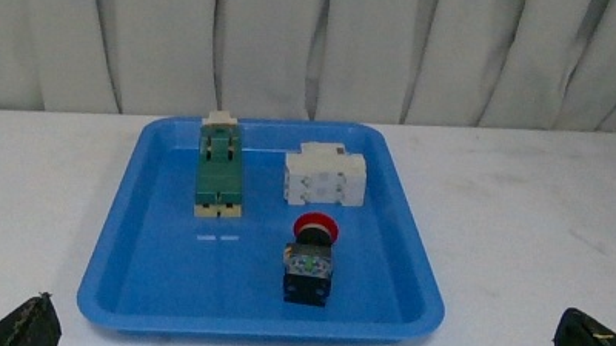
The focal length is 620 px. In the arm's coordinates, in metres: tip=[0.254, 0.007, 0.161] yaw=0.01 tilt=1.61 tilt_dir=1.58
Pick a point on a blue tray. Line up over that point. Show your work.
Blue tray: pixel (154, 276)
Going straight down, the gripper lands: below the picture
Error right in the picture: about -0.074 m
Error up in the picture: about 0.326 m
Picture right, in the arm's axes = (cos(yaw), sin(yaw)) = (cos(0.01), sin(0.01)) = (1.000, 0.010)
Picture up, in the arm's axes = (-sin(yaw), cos(yaw)) = (-0.010, 1.000)
Move = error right * picture right + error up * picture up = -0.074 * (1.000, 0.010) + 0.326 * (-0.010, 1.000) = (-0.077, 0.325) m
Target = tip + move = (0.254, 0.007) + (-0.077, 0.325) = (0.177, 0.332) m
Distance to move = sqrt((-0.077)^2 + 0.325^2) = 0.334 m
Lined up to begin with (within 0.02 m)? 0.334 >= 0.02, so no
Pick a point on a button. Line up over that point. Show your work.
Button: pixel (310, 257)
Going straight down, the gripper lands: below the picture
Error right in the picture: about 0.049 m
Error up in the picture: about 0.310 m
Picture right, in the arm's axes = (cos(yaw), sin(yaw)) = (cos(0.01), sin(0.01)) = (1.000, 0.010)
Picture up, in the arm's axes = (-sin(yaw), cos(yaw)) = (-0.010, 1.000)
Move = error right * picture right + error up * picture up = 0.049 * (1.000, 0.010) + 0.310 * (-0.010, 1.000) = (0.046, 0.310) m
Target = tip + move = (0.254, 0.007) + (0.046, 0.310) = (0.300, 0.317) m
Distance to move = sqrt(0.046^2 + 0.310^2) = 0.313 m
Lined up to begin with (within 0.02 m)? 0.313 >= 0.02, so no
